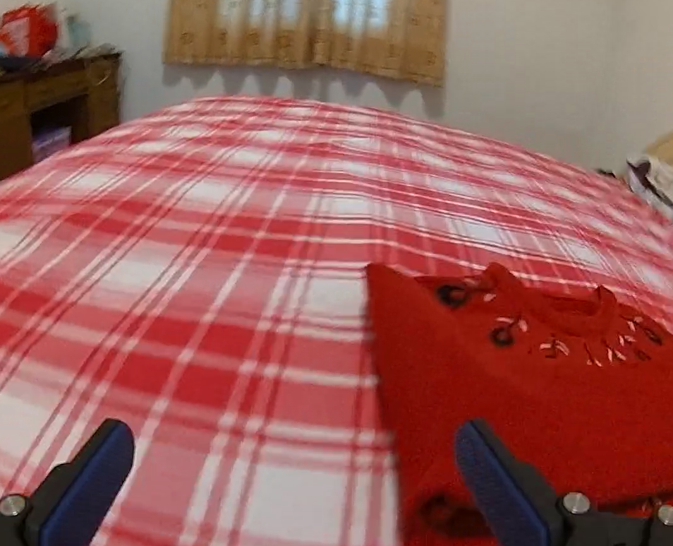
Answer this for the image: the spot at pixel [433, 125] closer to the camera than the spot at pixel [200, 114]? Write 1 for yes and 0 for no.
0

What's the z-distance of the spot at pixel [28, 363] from the camera? A rough figure will do.
19 centimetres or so.

The spot at pixel [351, 389] closer than the spot at pixel [586, 283]? Write 1 for yes and 0 for no.
1

The spot at pixel [351, 389] from the spot at pixel [433, 125], distance? A rough figure will do.
I get 112 centimetres.

How far back from the lens is the spot at pixel [260, 415]? A rough figure will do.
Its depth is about 20 centimetres.

